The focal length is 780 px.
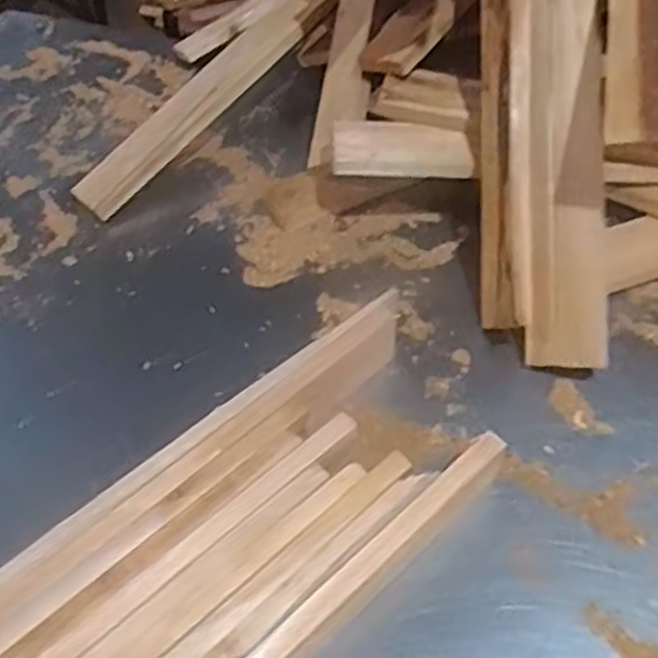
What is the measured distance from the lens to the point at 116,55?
1.17m

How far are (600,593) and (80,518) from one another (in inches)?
15.93

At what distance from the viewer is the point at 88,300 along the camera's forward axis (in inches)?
33.53

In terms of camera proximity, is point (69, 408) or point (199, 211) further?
point (199, 211)

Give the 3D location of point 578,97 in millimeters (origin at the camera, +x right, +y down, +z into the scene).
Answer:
(226, -211, 707)

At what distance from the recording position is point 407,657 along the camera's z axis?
611 mm

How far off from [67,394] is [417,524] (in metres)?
0.38

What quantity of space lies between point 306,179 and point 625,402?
0.43m

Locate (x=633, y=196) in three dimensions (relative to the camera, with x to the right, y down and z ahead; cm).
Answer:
(32.2, -14.1, 83.6)

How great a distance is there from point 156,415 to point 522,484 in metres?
0.34

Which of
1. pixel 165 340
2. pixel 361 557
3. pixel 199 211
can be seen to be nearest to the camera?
pixel 361 557

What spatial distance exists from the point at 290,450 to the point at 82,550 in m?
0.17

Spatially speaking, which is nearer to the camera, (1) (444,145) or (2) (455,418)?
(2) (455,418)

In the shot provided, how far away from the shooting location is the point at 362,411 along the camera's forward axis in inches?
28.79

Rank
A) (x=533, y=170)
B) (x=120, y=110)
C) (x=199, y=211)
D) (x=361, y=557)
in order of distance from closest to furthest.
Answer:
(x=361, y=557) → (x=533, y=170) → (x=199, y=211) → (x=120, y=110)

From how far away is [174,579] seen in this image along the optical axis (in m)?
0.57

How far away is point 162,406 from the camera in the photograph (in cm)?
76.4

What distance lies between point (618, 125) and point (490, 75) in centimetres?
16.8

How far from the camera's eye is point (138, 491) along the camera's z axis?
0.62m

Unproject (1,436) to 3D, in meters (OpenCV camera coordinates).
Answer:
(-0.316, 0.103, 0.747)

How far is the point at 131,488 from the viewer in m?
0.62

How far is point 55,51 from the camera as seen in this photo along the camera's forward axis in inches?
46.32

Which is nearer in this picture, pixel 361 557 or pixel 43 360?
pixel 361 557
